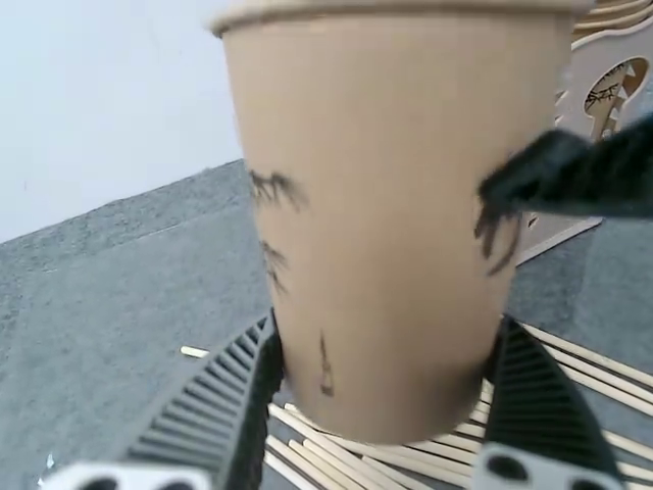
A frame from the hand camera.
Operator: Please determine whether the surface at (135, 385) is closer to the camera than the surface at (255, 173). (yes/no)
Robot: No
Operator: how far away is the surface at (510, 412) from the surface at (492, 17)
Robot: 6.5cm
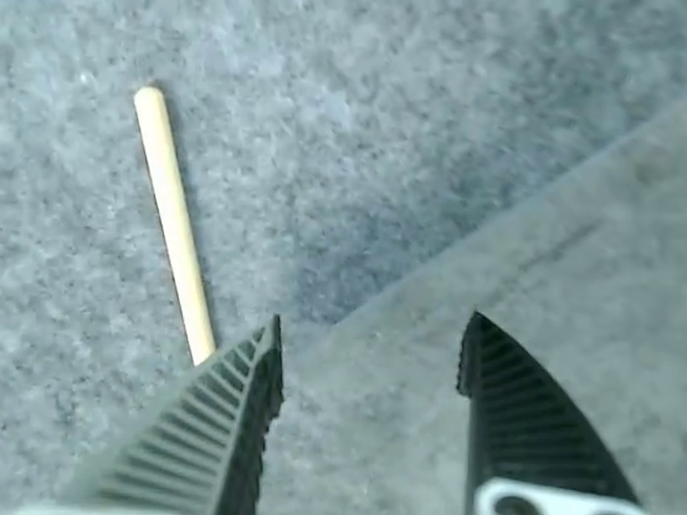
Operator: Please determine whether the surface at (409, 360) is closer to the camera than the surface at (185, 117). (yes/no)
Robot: No
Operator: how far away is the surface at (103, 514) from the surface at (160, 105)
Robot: 7.3cm
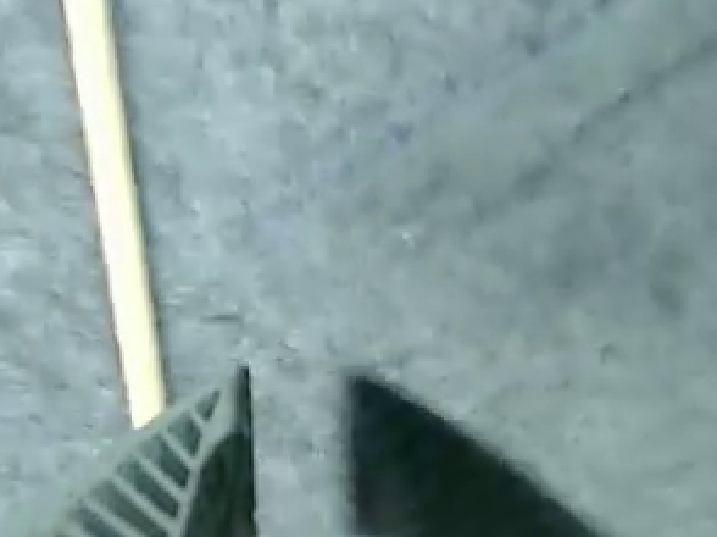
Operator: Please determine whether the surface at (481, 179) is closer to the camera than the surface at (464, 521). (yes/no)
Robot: No
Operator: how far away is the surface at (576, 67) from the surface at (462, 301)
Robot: 4.0cm
